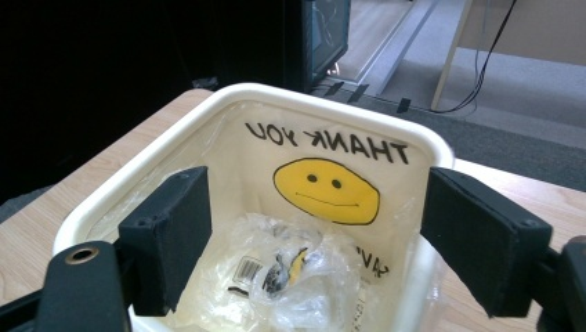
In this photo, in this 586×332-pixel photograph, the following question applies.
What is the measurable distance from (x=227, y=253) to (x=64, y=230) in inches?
5.36

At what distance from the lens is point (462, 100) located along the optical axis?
1594 mm

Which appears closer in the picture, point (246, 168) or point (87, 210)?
point (87, 210)

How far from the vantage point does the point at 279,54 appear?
136.9 cm

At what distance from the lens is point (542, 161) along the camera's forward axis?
1.274 meters

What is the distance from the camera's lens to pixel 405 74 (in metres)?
1.834

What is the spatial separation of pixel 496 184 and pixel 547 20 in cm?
115.7

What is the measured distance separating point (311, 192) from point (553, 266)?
19.2 centimetres

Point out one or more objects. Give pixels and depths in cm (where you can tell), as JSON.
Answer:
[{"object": "cream square plastic bin", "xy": [138, 180], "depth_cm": 16.7}, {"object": "crumpled clear bag", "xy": [297, 275]}]

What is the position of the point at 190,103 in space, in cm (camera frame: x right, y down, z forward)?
(-16.3, -10.0, 47.8)

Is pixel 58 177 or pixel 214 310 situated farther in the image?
pixel 58 177

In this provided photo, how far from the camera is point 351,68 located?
6.234 ft

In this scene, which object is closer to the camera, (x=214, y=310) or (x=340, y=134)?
(x=340, y=134)

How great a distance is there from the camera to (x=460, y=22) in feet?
4.072

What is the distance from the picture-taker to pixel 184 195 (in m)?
0.077

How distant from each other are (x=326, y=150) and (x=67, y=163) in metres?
1.198

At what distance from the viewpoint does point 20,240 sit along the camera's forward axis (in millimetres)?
309

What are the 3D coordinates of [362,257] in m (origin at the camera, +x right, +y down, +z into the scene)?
(0.059, 0.078, 0.253)
